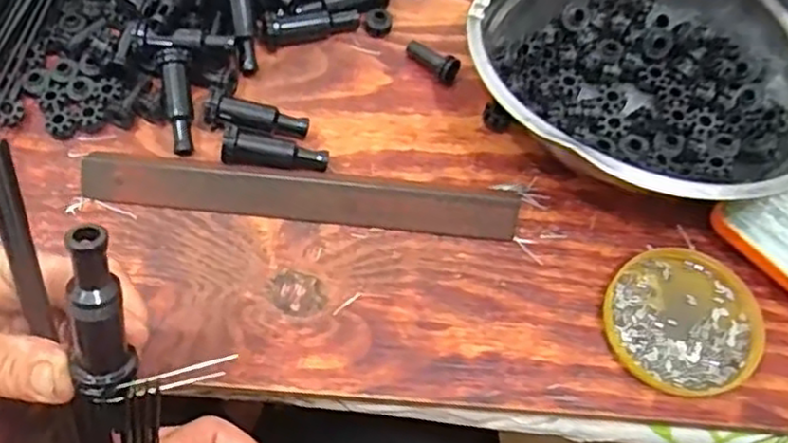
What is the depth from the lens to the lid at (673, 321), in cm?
39.5
